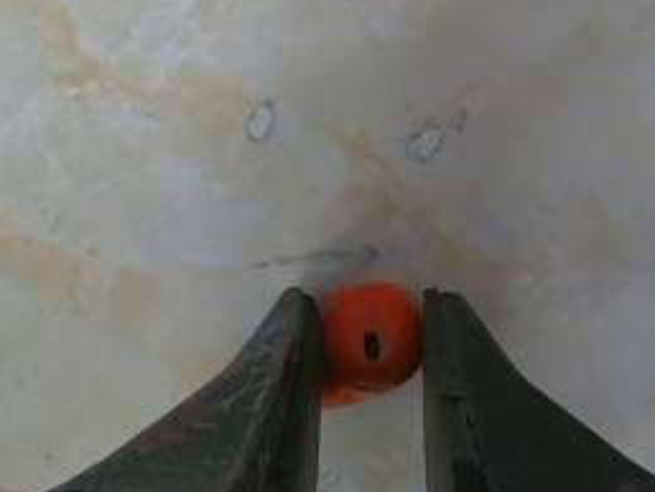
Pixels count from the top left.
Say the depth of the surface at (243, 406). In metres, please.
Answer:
about 0.098 m
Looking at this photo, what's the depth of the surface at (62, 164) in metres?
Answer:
about 0.149 m
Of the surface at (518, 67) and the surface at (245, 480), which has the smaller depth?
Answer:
the surface at (245, 480)
